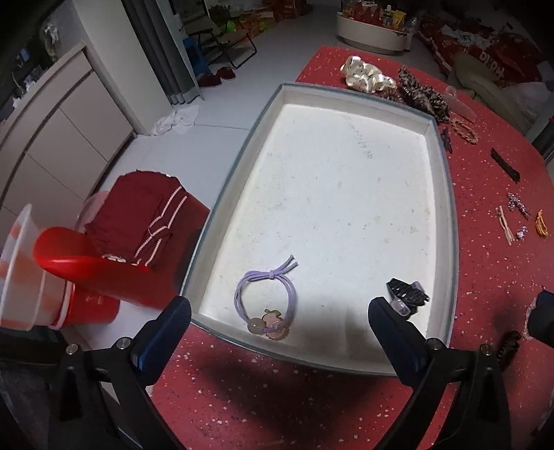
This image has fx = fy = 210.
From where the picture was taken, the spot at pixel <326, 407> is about 13.3 cm away.
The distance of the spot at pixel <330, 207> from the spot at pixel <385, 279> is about 8.2 cm.
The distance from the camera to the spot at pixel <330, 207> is 19.2 cm.
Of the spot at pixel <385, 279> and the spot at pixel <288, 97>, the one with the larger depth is the spot at pixel <288, 97>.
